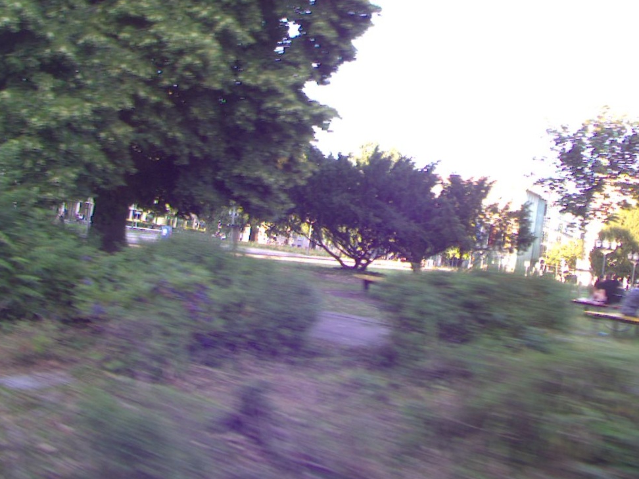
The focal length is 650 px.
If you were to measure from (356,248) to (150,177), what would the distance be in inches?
565

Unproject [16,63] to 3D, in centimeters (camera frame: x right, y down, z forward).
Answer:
(-452, -253, 1009)

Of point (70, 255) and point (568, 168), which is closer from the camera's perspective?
point (70, 255)

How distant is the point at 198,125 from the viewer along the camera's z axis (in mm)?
12805

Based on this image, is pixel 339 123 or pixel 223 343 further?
pixel 339 123

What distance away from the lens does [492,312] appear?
6136 mm

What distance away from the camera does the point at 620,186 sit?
21031 millimetres

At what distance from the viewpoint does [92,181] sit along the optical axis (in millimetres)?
10894

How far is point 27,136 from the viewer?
9959 mm

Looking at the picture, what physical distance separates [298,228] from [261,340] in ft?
67.3

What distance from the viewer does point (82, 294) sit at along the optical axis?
7.34 metres

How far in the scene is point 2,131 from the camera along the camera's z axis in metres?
9.78

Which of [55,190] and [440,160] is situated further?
[440,160]

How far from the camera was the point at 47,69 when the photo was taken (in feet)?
36.2

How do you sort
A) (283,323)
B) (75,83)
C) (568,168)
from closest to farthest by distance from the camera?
1. (283,323)
2. (75,83)
3. (568,168)

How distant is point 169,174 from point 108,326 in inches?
407

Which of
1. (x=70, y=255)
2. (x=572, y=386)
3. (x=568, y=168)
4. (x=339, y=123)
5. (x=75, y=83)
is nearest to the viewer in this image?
(x=572, y=386)

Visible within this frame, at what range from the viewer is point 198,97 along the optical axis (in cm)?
1245

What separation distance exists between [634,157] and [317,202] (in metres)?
11.2

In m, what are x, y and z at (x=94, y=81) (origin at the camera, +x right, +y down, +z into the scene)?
(-3.61, -2.45, 10.79)

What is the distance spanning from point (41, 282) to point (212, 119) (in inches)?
242

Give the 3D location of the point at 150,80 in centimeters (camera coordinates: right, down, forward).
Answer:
(-287, -262, 1141)

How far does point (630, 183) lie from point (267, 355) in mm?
19101
